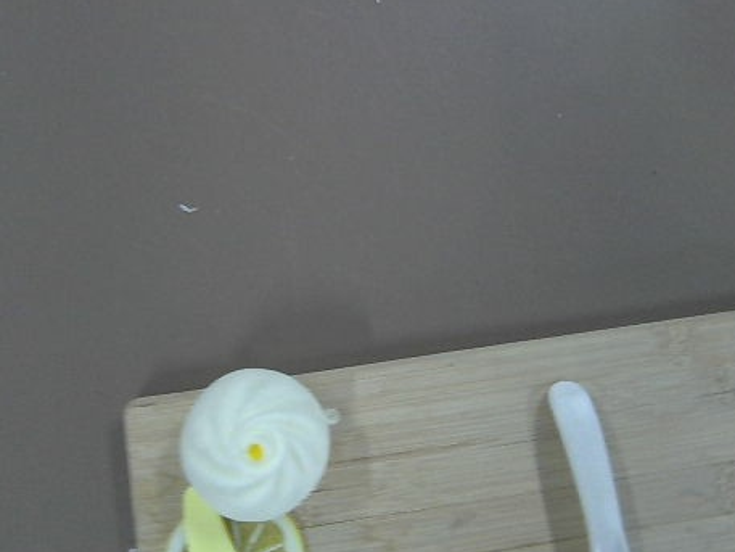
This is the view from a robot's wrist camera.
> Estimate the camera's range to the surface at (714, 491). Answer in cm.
34.5
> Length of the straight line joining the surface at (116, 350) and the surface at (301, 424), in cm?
9.7
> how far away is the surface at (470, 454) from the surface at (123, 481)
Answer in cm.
15.3
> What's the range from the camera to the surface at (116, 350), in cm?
32.8
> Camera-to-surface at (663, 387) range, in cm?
34.5
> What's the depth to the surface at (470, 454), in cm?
33.3
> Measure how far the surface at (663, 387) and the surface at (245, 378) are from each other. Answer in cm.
18.7
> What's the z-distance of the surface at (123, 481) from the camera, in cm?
32.7
